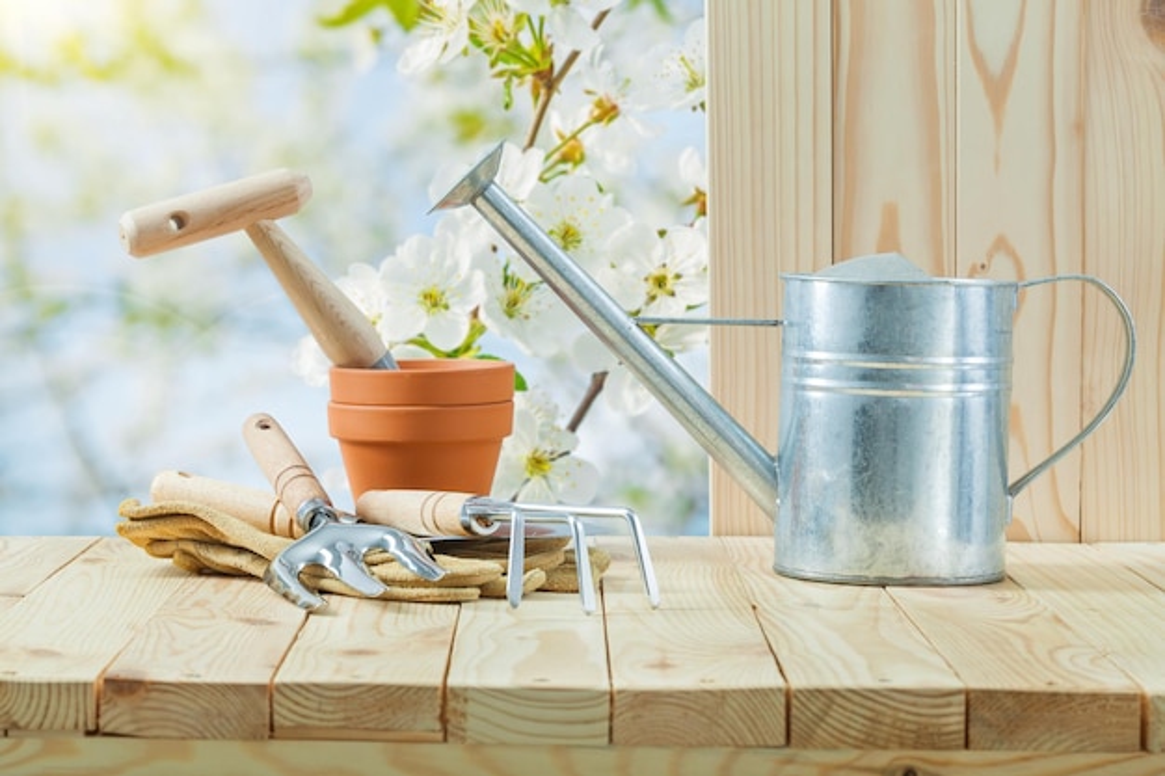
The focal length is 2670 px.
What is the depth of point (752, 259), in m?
1.488
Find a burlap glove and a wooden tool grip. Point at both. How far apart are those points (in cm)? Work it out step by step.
Burlap glove: pixel (259, 548), depth ≈ 134.8 cm
Wooden tool grip: pixel (213, 211), depth ≈ 138.7 cm
Gap in the image plane ≈ 17.5 cm
Depth gap = 138.7 - 134.8 = 3.9 cm
Distance = sqrt(gap in the image plane^2 + depth gap^2) = sqrt(17.5^2 + 3.9^2) = 17.9 cm
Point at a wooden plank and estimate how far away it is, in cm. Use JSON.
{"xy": [1026, 672], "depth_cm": 116.6}
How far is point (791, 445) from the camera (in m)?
1.359
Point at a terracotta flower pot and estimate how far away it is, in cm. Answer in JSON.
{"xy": [423, 423], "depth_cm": 142.5}
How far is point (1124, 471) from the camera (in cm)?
148.9
